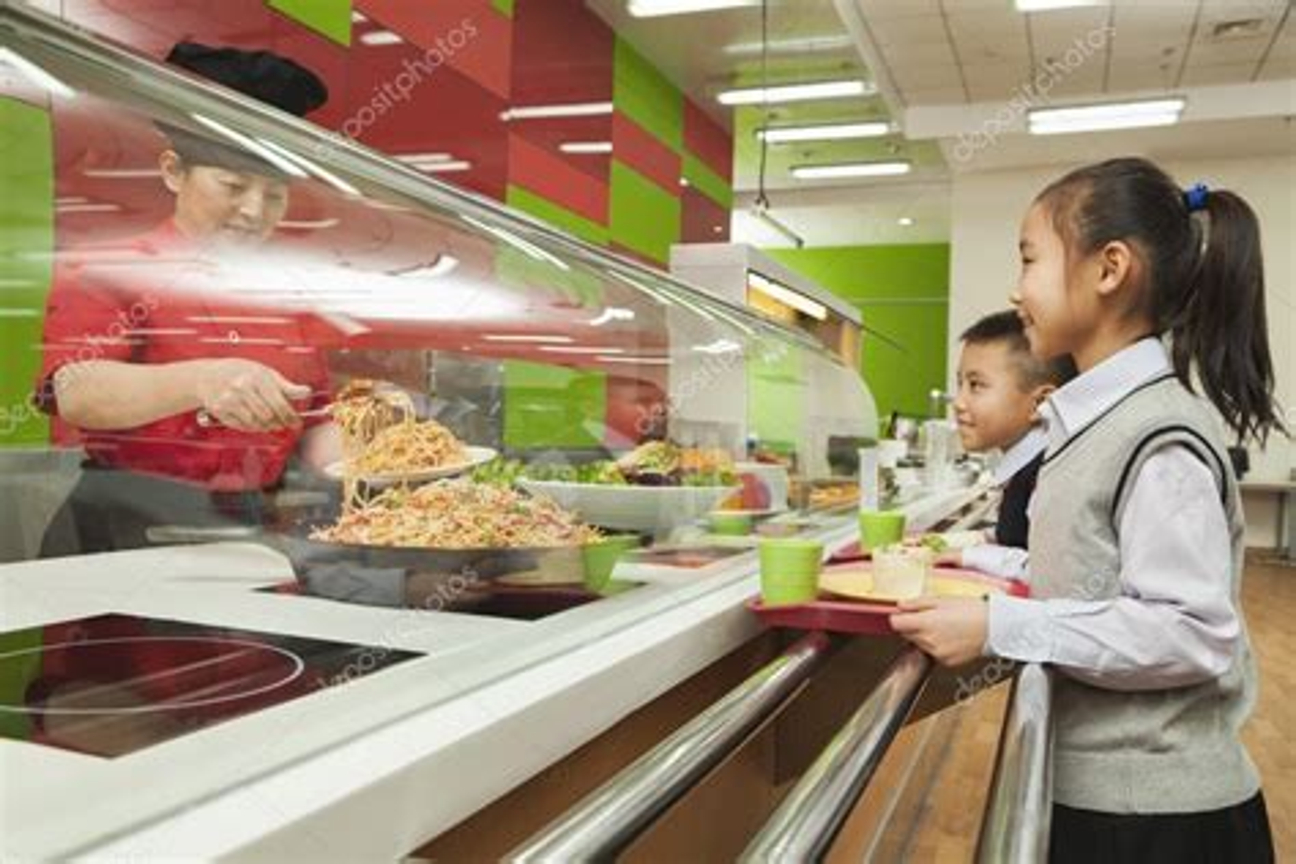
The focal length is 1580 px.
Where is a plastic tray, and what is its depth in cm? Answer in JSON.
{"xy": [859, 611], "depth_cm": 214.9}
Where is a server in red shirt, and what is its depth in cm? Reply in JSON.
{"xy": [187, 345], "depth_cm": 222.5}
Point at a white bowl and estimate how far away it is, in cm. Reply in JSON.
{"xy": [632, 504], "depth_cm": 261.6}
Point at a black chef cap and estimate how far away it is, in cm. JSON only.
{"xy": [250, 83], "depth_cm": 301.0}
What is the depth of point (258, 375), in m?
2.199
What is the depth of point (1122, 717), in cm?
215.1
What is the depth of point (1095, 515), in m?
2.164
